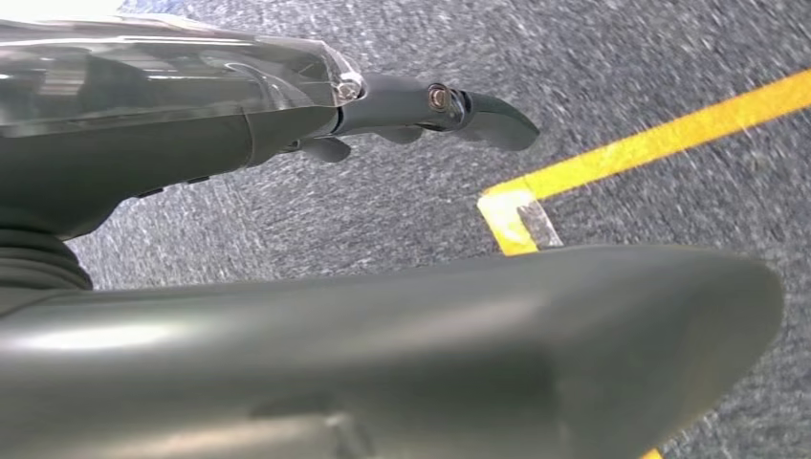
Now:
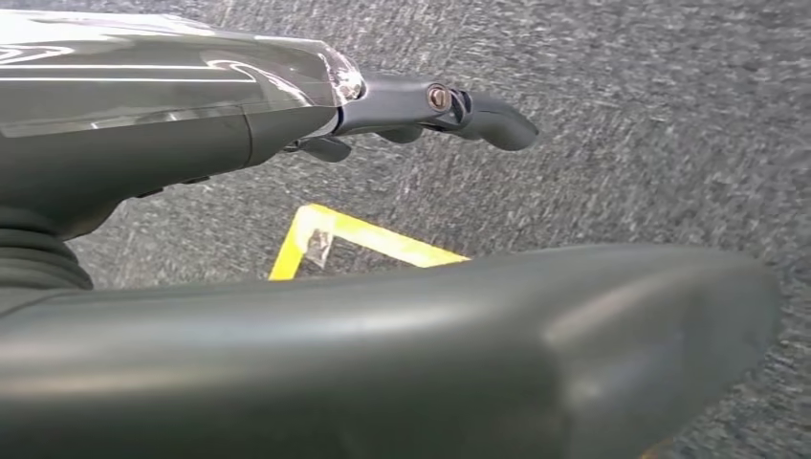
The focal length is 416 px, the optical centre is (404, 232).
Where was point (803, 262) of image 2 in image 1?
out of view
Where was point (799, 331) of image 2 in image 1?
out of view
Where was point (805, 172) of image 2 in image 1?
out of view
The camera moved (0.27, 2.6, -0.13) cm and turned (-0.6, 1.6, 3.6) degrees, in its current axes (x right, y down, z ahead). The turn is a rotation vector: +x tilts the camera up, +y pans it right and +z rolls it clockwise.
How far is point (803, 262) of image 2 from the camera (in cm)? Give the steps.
Same point in image 1: out of view, so can't triangulate
Depth by eye ≈ 29.6 cm
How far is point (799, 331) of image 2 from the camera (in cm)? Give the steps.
Same point in image 1: out of view, so can't triangulate
Depth by eye ≈ 30.0 cm
